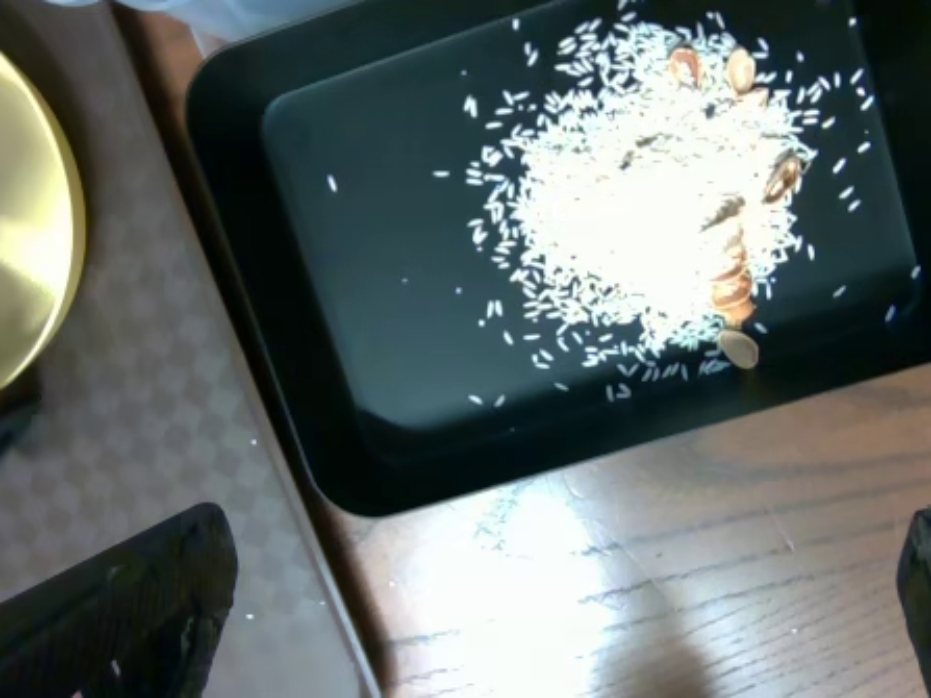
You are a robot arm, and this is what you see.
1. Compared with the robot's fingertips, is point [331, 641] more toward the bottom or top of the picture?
Bottom
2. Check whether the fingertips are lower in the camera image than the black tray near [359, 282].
Yes
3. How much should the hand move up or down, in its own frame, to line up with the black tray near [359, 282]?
Down 3.6cm
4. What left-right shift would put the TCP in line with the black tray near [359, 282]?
Left 8.8cm
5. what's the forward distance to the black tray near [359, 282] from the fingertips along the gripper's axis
20.2cm
